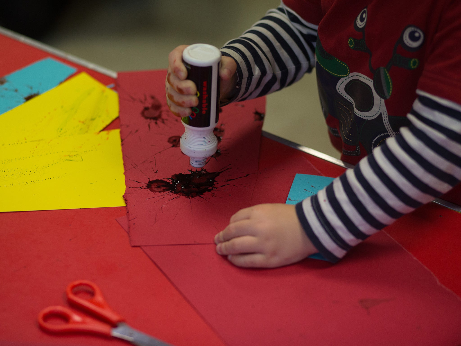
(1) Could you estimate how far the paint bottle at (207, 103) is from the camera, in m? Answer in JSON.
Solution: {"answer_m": 0.647}
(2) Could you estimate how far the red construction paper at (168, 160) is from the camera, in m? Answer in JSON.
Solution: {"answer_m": 0.747}
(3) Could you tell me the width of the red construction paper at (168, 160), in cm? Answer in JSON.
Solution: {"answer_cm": 19.0}
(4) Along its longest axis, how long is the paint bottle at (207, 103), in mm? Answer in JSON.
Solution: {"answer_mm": 142}
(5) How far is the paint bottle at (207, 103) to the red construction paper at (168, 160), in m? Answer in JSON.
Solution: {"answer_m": 0.131}
